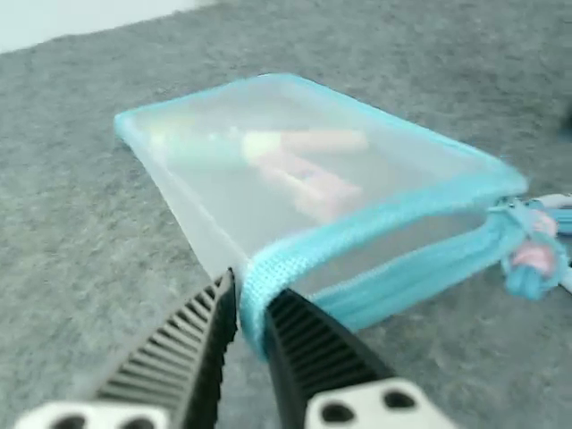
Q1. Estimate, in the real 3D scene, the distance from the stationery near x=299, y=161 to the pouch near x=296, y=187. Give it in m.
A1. 0.020 m

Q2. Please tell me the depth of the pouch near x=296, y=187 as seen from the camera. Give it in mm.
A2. 191 mm

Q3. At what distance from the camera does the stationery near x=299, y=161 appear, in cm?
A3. 20.5 cm

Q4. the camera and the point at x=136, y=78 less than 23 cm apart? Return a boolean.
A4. false

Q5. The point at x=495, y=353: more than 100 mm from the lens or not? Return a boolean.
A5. true

